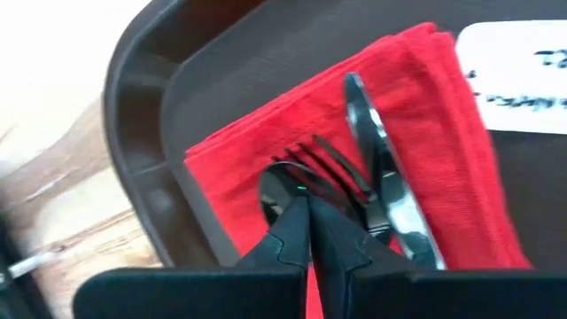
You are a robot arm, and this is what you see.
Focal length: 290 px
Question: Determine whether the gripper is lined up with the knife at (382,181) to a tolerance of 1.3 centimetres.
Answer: no

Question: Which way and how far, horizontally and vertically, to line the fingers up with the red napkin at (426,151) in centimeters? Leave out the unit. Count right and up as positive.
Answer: +4.2, +2.3

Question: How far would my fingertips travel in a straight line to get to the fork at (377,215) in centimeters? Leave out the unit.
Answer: 3.0

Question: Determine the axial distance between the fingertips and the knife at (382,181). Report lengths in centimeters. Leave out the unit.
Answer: 0.9

